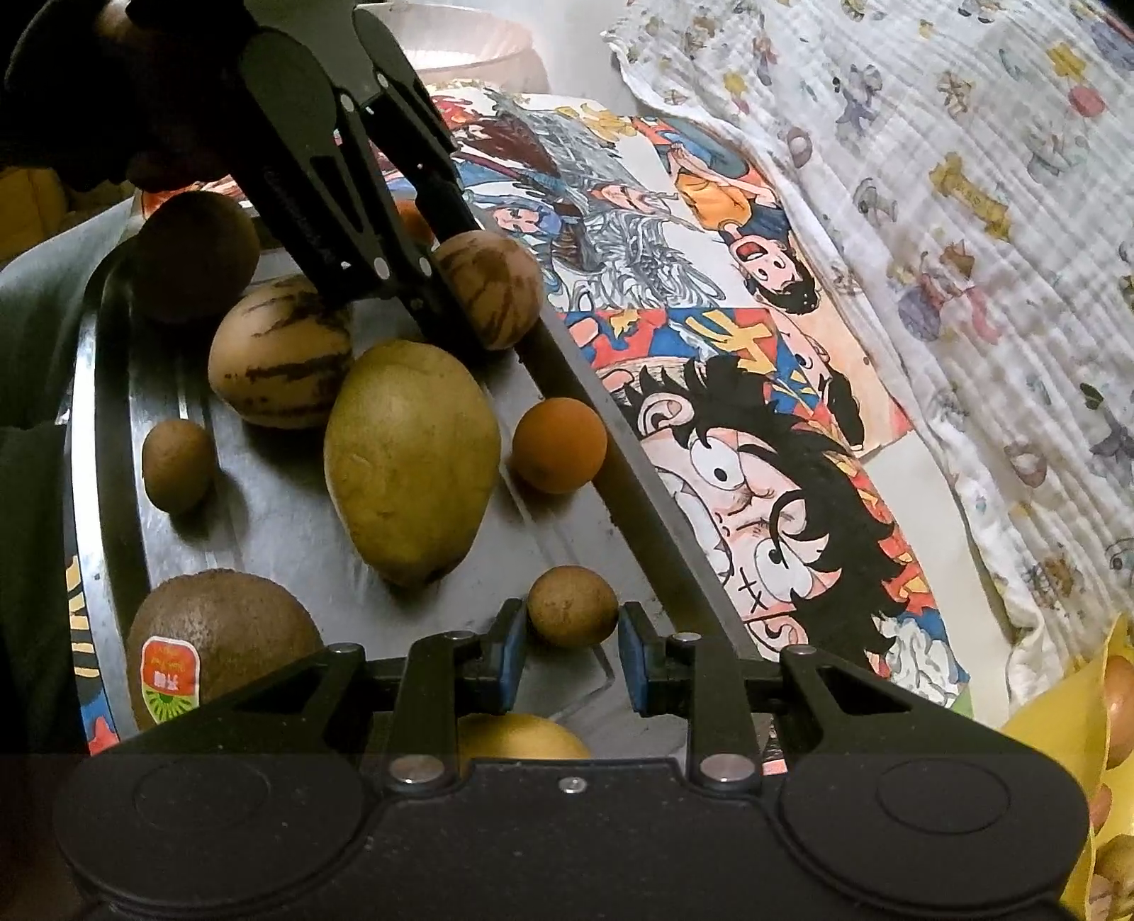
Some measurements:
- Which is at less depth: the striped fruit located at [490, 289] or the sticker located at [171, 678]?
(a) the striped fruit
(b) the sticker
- b
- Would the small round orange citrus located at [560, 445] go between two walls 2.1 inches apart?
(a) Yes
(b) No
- a
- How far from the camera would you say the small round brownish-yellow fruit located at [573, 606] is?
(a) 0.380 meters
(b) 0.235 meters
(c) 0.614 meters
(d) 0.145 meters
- d
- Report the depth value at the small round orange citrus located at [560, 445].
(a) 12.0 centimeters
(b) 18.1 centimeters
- b
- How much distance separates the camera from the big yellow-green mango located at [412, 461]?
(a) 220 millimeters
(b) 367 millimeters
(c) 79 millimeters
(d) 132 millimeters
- d
